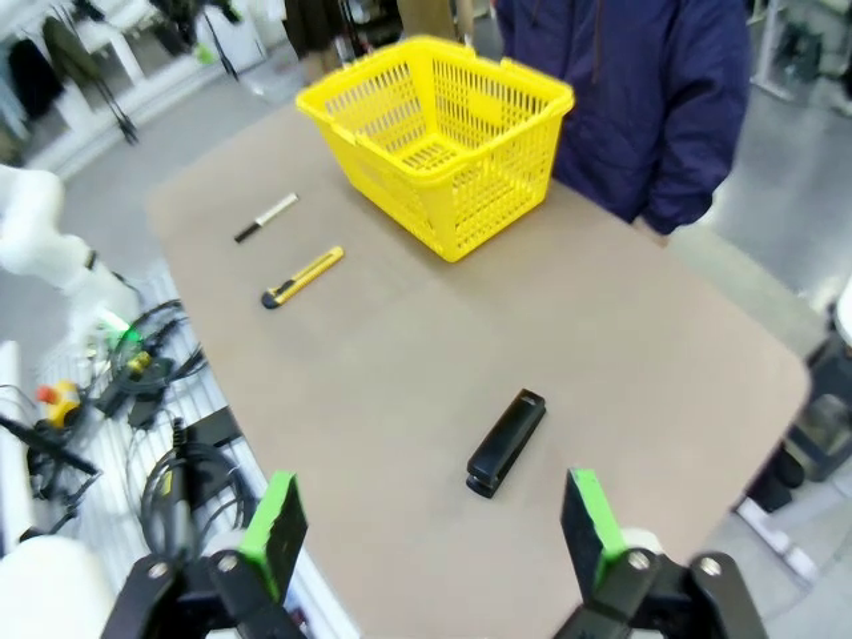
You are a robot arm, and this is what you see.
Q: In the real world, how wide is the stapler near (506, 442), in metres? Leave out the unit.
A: 0.037
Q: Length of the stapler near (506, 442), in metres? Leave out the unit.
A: 0.120
